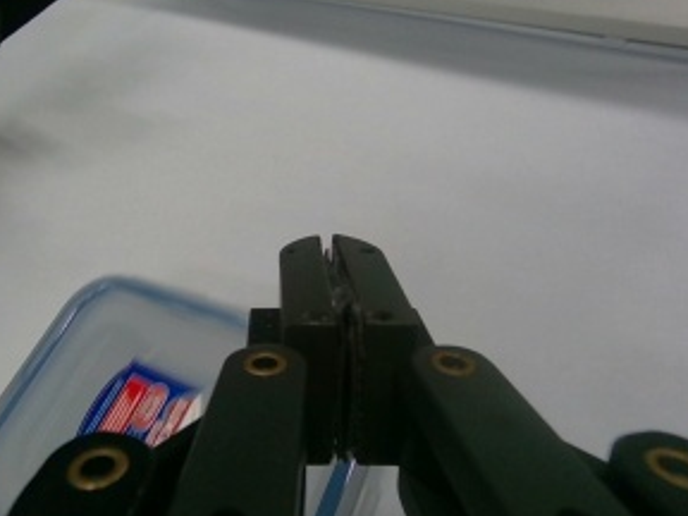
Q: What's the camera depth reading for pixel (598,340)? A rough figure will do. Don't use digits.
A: nineteen centimetres
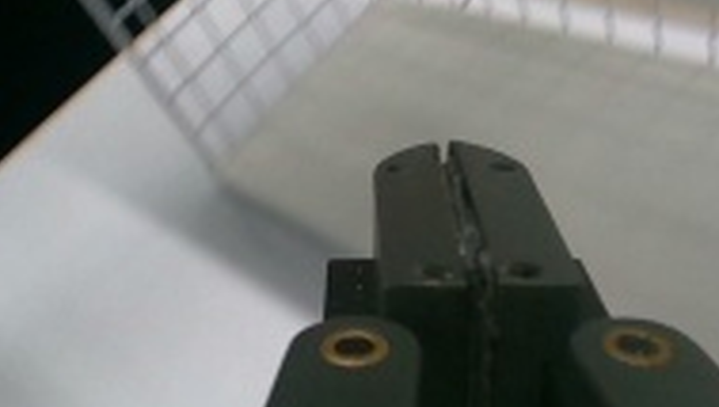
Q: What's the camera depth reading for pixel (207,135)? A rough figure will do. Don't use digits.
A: forty-eight centimetres
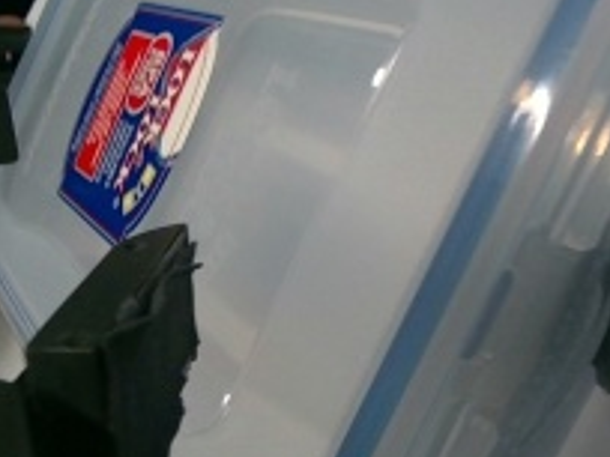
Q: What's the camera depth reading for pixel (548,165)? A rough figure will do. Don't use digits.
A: eight centimetres
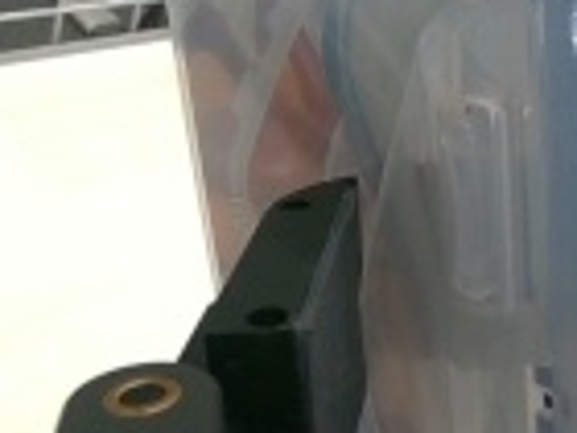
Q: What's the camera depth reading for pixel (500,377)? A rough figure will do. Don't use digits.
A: twelve centimetres
